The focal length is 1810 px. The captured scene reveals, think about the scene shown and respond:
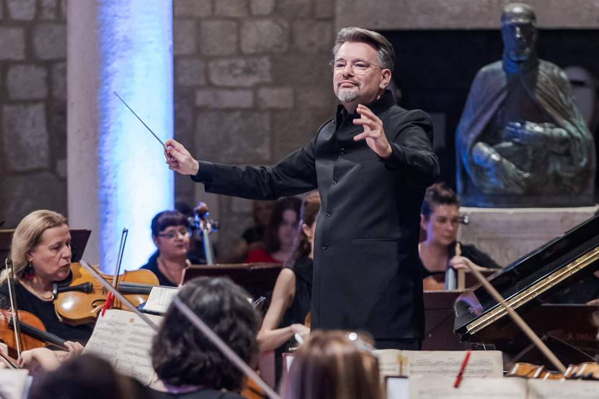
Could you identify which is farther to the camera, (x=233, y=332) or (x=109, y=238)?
(x=109, y=238)

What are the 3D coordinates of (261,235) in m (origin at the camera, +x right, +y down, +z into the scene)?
(-0.28, 0.27, 13.42)

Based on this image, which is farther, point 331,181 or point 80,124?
point 80,124

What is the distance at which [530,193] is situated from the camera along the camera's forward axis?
34.8ft

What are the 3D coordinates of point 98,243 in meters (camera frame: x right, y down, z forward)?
(-1.04, 0.23, 9.30)

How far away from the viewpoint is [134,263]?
31.2ft

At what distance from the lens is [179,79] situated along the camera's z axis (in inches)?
553

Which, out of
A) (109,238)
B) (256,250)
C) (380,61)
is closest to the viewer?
(380,61)

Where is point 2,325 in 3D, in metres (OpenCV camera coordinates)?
(-1.07, 0.45, 6.48)

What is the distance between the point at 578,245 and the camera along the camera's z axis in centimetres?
591

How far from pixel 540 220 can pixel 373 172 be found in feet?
17.6

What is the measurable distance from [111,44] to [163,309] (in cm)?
368

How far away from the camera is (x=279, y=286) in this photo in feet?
24.6

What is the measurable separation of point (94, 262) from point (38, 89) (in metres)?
5.10

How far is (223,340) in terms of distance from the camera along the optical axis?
158 inches

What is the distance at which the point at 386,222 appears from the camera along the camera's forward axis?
16.9 ft

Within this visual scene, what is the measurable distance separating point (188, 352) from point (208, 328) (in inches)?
2.8

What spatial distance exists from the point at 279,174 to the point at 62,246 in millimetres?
1733

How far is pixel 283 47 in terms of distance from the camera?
13983 millimetres

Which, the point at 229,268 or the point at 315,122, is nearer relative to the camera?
the point at 229,268

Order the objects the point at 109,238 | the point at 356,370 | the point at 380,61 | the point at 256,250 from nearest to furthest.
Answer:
the point at 356,370, the point at 380,61, the point at 109,238, the point at 256,250

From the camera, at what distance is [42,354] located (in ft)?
16.5

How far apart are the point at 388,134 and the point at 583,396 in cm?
181
